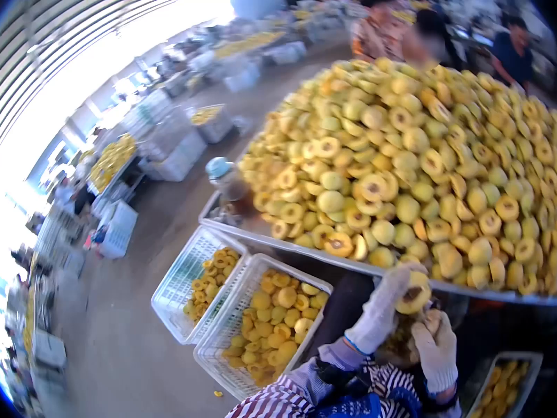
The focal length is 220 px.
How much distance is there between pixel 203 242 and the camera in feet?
3.574

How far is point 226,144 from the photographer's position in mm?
2066

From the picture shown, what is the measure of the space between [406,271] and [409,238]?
26.6cm

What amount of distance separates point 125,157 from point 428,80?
8.193ft

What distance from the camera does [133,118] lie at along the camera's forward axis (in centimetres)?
171.6

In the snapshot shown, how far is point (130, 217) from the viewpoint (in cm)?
174.2

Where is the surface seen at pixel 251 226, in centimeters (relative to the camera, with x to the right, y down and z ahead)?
(-9.9, 6.5, 78.9)

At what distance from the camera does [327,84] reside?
2.182ft

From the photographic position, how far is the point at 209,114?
2.023 metres

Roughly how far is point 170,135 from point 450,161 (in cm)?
213.3

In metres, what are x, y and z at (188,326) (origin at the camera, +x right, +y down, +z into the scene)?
(-0.446, 0.591, 0.893)

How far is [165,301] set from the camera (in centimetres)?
93.0

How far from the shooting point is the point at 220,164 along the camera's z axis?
0.651 metres

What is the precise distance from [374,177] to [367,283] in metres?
0.268

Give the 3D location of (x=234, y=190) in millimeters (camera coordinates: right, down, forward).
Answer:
(-145, -62, 698)

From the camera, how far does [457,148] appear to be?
1.330 ft

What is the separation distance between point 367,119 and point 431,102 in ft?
0.691
